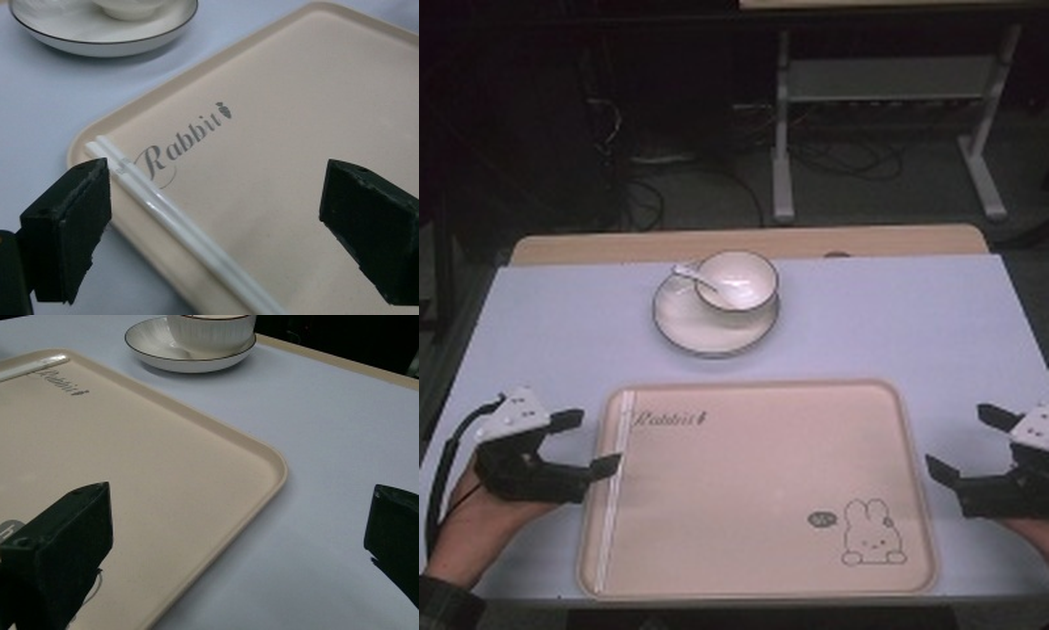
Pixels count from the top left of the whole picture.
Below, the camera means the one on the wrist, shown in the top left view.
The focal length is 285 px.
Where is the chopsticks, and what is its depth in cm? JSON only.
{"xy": [176, 219], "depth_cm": 17.6}
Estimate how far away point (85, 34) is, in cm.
28.2
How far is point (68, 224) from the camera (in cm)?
6.7
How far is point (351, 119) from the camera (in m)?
0.242
